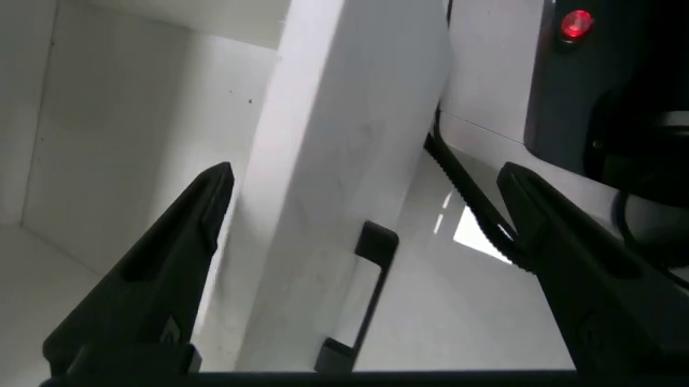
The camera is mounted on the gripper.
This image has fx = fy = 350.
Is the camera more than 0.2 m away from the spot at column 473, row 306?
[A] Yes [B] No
A
